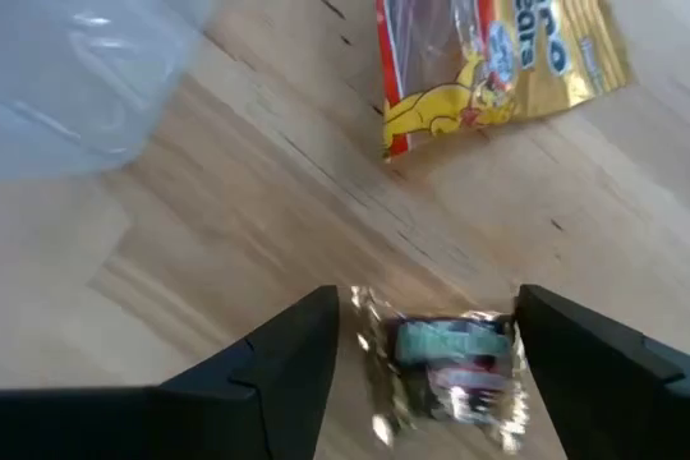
- wrist cam says up or down from the tool axis for the gold sweet packet at x=490, y=64?
- Up.
- wrist cam says up or down from the tool axis for the shiny silver-wrapped candy at x=451, y=364?
- Down.
- Estimate how far the gold sweet packet at x=490, y=64 sits to the left or right of the gripper tips. (in centimeters)
- Right: 1.3cm.
- distance left right from fingers to the shiny silver-wrapped candy at x=451, y=364 in centimeters?
- Right: 0.4cm.
- How far must the end effector move forward until its tips are level with the gold sweet packet at x=490, y=64 in centimeters?
- Around 1.4cm.
